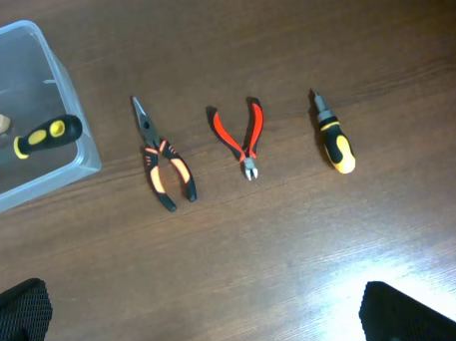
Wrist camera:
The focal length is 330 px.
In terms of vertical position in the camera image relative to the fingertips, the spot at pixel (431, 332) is further down.
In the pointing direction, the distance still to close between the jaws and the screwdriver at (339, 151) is 32.7cm.
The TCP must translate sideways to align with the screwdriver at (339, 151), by 17.3cm right.
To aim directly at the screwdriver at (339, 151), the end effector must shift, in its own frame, down.
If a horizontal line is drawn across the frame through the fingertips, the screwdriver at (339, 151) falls above it.
